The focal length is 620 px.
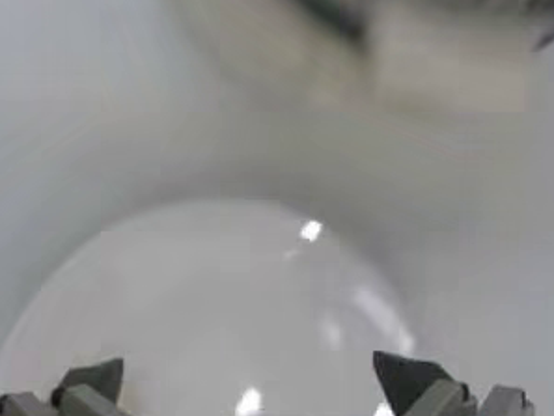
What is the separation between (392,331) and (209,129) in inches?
8.04

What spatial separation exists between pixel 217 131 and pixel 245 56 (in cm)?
6.0

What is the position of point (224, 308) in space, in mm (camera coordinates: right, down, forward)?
(-38, 73, 440)

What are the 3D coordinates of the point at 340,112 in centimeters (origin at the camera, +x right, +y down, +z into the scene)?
(4.8, -7.3, 48.5)

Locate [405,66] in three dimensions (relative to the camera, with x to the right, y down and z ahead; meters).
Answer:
(0.058, -0.065, 0.290)

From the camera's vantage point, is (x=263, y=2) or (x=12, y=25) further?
(x=12, y=25)

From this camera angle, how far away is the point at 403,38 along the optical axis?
28.6 centimetres

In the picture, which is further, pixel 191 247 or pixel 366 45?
pixel 191 247

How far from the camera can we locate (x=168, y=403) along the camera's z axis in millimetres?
425

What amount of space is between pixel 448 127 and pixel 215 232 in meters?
0.219

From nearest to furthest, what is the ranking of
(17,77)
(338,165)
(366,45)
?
(366,45) → (17,77) → (338,165)

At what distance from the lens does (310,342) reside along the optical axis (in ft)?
1.510

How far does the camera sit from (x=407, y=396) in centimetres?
19.1

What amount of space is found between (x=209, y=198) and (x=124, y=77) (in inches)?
4.15

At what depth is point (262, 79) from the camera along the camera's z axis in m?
0.446

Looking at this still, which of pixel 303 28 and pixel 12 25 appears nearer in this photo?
pixel 303 28

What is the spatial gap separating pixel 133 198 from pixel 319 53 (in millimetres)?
166

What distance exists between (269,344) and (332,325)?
5.1cm

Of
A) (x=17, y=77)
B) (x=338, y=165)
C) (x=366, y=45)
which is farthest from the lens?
(x=338, y=165)

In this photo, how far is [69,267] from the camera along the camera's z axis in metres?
0.401

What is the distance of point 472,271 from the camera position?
0.519 meters

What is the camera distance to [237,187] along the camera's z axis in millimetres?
455

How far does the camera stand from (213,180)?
0.449 meters
